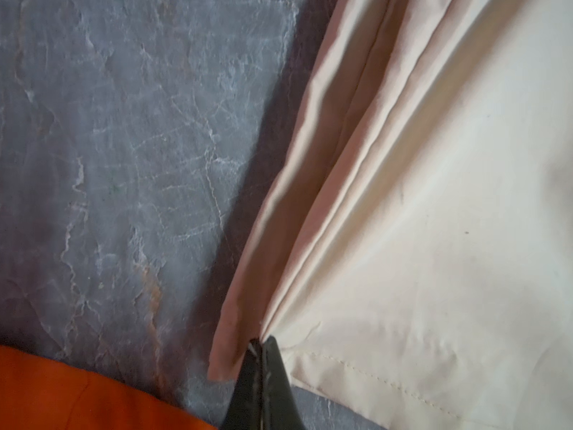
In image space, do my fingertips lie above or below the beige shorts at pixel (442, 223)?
below
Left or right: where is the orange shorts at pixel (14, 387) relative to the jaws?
left
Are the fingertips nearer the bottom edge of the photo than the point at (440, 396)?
no
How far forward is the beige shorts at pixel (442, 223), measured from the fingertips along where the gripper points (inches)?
1.2 inches
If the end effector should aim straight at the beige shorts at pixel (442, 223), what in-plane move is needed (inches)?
right by 3.1 inches, then up by 1.4 inches
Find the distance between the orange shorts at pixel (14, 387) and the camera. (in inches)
4.3 inches
